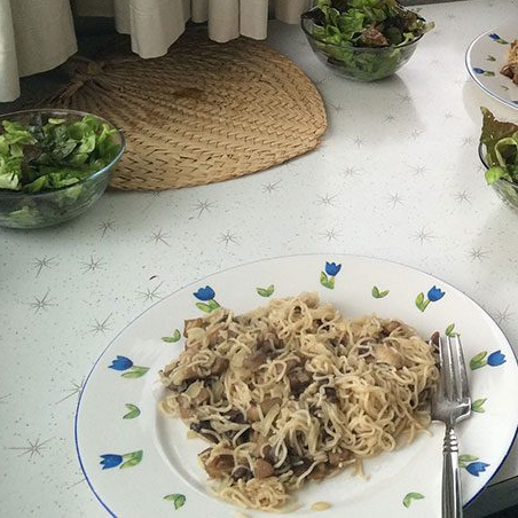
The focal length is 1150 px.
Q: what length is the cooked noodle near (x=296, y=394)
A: I'd put the cooked noodle near (x=296, y=394) at 19.5 cm.
